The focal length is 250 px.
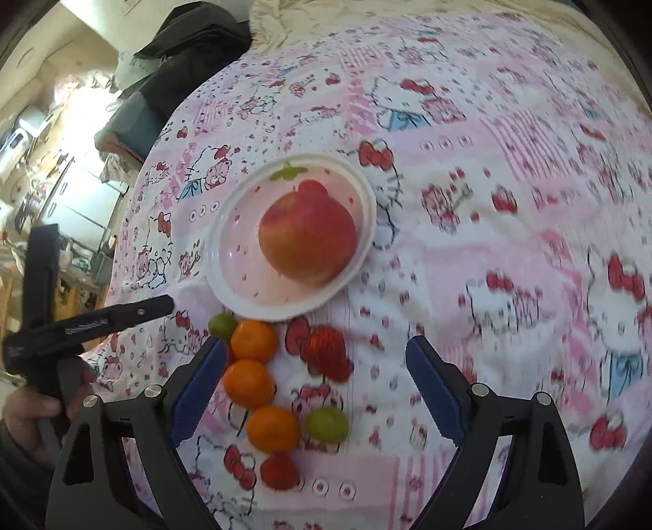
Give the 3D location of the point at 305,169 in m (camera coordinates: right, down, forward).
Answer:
(-0.012, -0.122, 0.285)

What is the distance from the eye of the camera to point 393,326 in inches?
7.41

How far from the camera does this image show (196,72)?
63.6 cm

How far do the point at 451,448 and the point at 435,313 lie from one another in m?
0.105

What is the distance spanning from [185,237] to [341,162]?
0.243 metres

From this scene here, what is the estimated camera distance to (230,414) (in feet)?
0.650

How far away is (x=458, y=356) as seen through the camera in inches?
6.03

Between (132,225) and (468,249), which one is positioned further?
(132,225)

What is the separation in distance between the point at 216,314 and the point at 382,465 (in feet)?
0.735

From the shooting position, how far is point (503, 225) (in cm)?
17.2

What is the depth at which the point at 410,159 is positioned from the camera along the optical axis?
226 millimetres

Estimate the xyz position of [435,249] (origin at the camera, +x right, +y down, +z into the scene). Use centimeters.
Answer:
(10.1, -1.8, 19.5)

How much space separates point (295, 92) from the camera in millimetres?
369

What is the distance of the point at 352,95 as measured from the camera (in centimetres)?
29.9

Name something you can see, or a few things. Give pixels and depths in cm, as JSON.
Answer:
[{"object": "pink cartoon-print bedsheet", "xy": [509, 228], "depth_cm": 16.8}, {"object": "big red-yellow apple", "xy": [308, 232], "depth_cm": 18.9}, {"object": "white-rimmed pink strawberry bowl", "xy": [228, 261], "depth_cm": 28.5}]

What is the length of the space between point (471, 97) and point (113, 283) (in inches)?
26.14

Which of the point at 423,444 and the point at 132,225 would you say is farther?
the point at 132,225

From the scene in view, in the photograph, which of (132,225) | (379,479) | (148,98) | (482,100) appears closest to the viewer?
(379,479)
